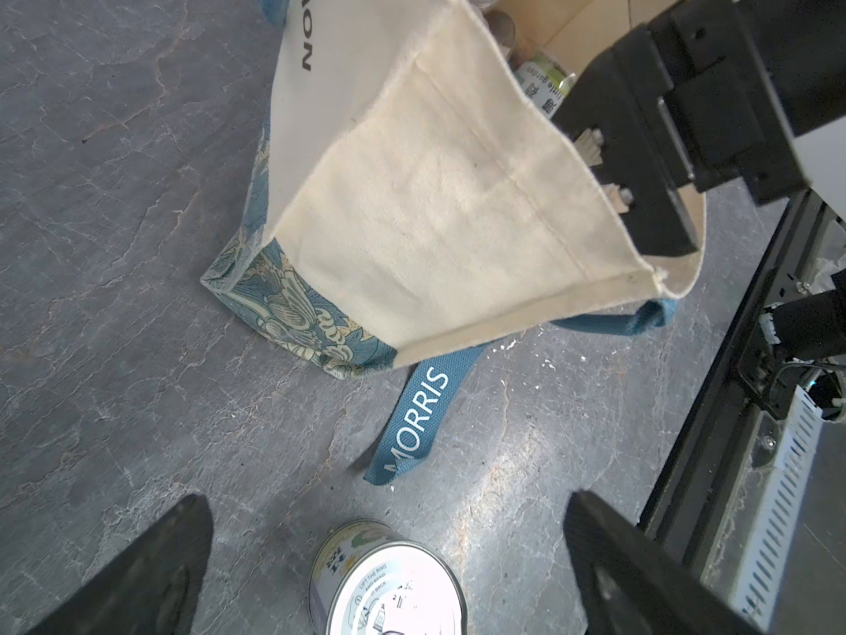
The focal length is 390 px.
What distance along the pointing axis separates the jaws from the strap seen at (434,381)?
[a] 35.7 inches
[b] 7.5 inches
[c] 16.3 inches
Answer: [b] 7.5 inches
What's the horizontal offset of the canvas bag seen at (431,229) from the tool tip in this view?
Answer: right 0.7 inches
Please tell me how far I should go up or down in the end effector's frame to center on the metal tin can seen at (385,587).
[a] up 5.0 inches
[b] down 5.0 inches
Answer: [b] down 5.0 inches
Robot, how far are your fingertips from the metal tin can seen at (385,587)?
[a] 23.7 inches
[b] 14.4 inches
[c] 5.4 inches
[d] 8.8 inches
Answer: [c] 5.4 inches
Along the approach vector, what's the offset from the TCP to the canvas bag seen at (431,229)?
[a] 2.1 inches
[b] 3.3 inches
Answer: [b] 3.3 inches
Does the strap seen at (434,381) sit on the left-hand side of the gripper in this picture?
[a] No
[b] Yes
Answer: [a] No
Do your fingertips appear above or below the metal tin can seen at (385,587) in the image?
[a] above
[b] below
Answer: [a] above
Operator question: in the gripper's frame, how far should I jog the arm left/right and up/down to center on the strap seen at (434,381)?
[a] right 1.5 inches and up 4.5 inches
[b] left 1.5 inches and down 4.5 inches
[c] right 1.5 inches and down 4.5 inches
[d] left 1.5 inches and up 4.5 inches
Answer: [c] right 1.5 inches and down 4.5 inches
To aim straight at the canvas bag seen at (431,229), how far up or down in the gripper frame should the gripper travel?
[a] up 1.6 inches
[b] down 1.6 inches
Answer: [a] up 1.6 inches
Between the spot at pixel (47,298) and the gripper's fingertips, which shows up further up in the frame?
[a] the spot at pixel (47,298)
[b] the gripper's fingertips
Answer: [a] the spot at pixel (47,298)
